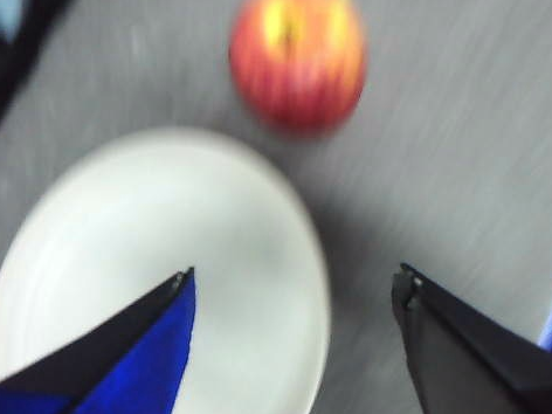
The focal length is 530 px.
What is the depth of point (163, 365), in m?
0.11
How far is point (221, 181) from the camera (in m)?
0.31
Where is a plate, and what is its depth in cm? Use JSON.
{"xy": [161, 204], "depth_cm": 31.9}
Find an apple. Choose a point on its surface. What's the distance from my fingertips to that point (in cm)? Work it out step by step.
Where the fingertips would meet: pixel (296, 283), depth: about 13.3 cm
Apple: pixel (296, 53), depth: about 26.3 cm
Ahead = object depth - fingertip depth = 26.3 - 13.3 = 13.0 cm
Right of the fingertips: about 0.0 cm
Down from the fingertips: about -8.8 cm
Total distance = sqrt(ahead^2 + right^2 + down^2) = sqrt(13.0^2 + 0.0^2 + (-8.8)^2) = 15.7 cm
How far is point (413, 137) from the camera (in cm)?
30.2
